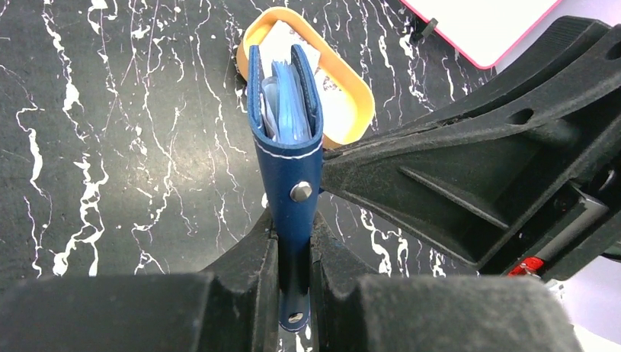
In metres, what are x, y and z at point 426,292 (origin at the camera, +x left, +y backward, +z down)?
(-0.011, -0.033, 0.012)

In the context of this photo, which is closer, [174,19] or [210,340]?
[210,340]

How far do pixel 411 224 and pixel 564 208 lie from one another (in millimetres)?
55

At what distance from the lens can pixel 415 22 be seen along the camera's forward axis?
57.2cm

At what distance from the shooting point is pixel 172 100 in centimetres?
36.4

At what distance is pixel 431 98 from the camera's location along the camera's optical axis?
1.858 feet

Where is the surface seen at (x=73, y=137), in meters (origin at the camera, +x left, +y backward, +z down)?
(0.233, -0.314, -0.038)

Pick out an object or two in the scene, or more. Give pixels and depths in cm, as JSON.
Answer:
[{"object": "orange tin", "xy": [350, 105], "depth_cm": 47.1}, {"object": "counter", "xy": [97, 144], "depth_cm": 32.4}]

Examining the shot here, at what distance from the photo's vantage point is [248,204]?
39.1 centimetres

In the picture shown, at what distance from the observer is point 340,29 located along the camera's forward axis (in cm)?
49.2

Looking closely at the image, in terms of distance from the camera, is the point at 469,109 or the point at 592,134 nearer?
the point at 592,134

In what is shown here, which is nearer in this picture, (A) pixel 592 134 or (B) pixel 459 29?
(A) pixel 592 134

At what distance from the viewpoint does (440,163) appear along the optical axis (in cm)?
13.6

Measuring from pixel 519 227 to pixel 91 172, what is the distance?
13.95 inches

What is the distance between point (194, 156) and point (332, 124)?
0.623 ft

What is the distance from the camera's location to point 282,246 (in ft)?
0.362

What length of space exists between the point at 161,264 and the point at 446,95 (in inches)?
20.54

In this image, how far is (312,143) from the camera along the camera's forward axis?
83 mm
